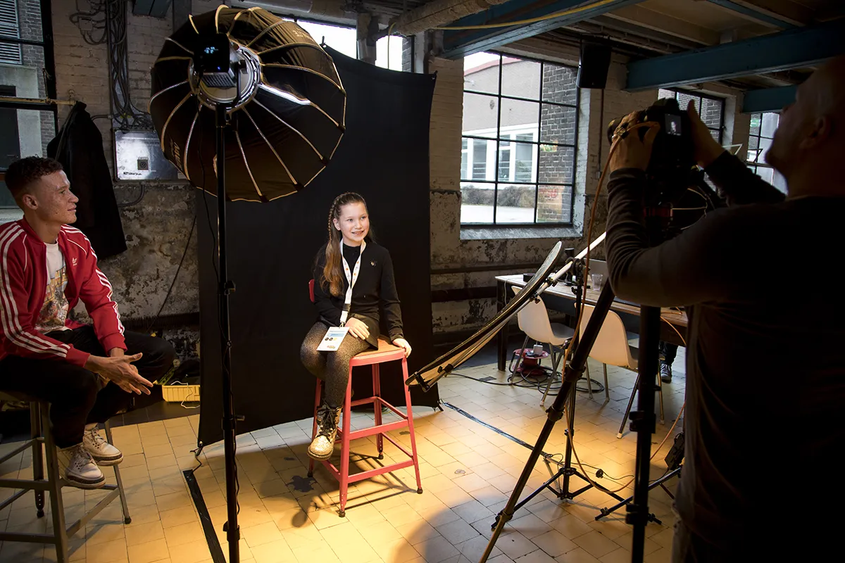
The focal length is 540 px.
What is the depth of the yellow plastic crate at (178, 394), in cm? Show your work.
Endpoints: (162, 394), (199, 393)
True size ≈ 25.9 cm
Size in the image = √((199 - 162)² + (394 - 393)²) = 37 px
Distance from the camera = focal length · true size / size in the image = 540 · 25.9 / 37 = 378.0 cm
